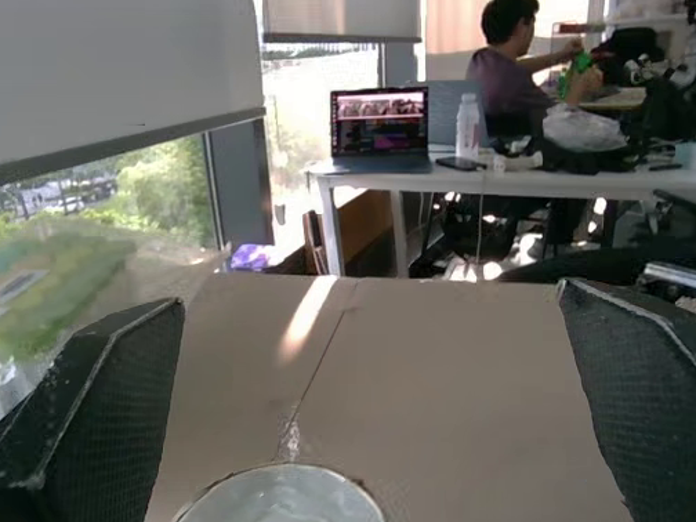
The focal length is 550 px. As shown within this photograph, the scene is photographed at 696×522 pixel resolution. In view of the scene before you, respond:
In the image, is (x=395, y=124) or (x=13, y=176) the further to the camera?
(x=395, y=124)

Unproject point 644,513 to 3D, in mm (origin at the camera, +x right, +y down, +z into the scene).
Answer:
(42, 36, 77)

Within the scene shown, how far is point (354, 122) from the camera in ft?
5.179

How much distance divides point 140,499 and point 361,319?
516 millimetres

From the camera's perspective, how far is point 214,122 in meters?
1.239

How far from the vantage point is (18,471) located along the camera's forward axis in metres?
0.055

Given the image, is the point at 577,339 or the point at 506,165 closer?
the point at 577,339

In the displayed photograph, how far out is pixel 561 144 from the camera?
4.676 ft

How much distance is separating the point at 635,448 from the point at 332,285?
23.35 inches

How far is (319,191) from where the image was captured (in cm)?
151.8

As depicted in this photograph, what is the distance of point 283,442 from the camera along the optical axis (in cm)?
40.3

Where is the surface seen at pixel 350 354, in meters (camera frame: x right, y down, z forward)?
(0.002, 0.089, 0.520)

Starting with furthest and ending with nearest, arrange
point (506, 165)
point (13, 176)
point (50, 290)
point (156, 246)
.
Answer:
1. point (506, 165)
2. point (13, 176)
3. point (156, 246)
4. point (50, 290)

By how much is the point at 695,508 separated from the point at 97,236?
1.620 feet

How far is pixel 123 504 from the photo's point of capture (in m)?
0.069

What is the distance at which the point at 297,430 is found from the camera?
0.416 meters

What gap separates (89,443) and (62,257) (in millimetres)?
422
